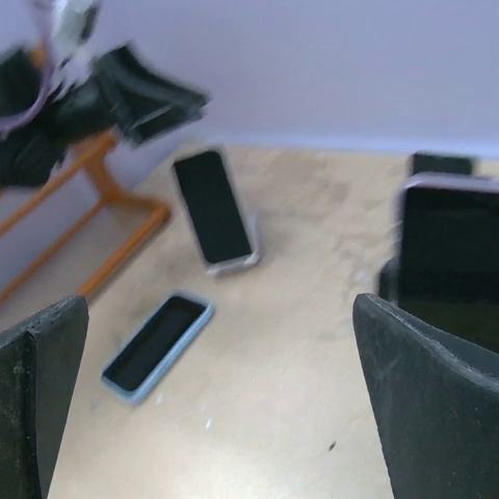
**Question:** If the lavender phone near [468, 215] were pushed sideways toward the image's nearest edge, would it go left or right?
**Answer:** right

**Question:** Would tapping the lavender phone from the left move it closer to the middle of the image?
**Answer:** no

